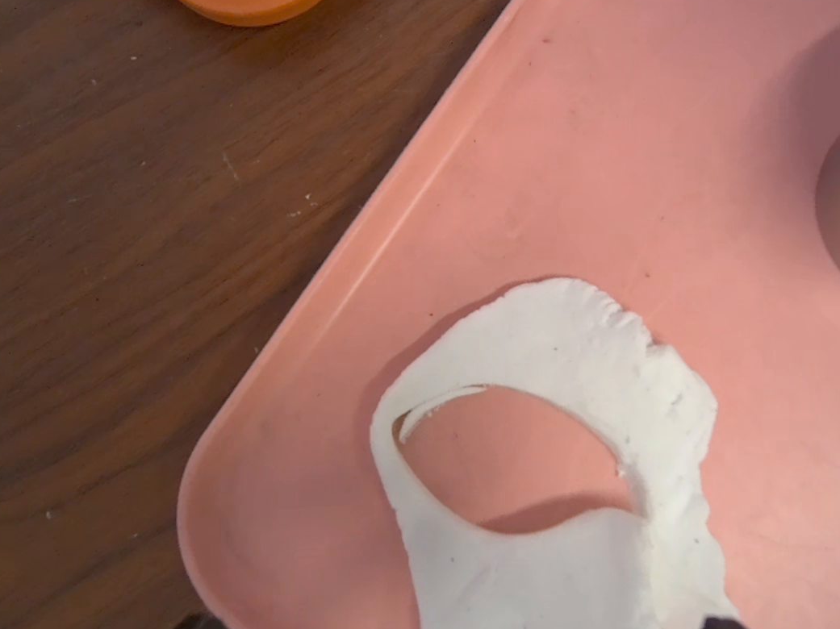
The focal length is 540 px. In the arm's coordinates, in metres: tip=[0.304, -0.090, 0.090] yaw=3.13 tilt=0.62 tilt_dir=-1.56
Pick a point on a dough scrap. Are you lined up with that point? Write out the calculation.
Dough scrap: at (543, 465)
Going straight down, the gripper lands at: (458, 504)
Offset right in the image ≈ 0.026 m
Offset up in the image ≈ 0.010 m
Image right, in the arm's axes = (cos(yaw), sin(yaw)) = (cos(3.13), sin(3.13)) = (-1.000, 0.012)
Image up, in the arm's axes = (-sin(yaw), cos(yaw)) = (-0.012, -1.000)
Move = offset right × image right + offset up × image up = 0.026 × (-1.000, 0.012) + 0.010 × (-0.012, -1.000) = (-0.026, -0.010) m
Target = tip + move = (0.304, -0.090) + (-0.026, -0.010) = (0.278, -0.100) m
Length of the move = √((-0.026)² + (-0.010)²) = 0.028 m
Lined up (within 0.02 m)? 0.028 ≥ 0.02, so no
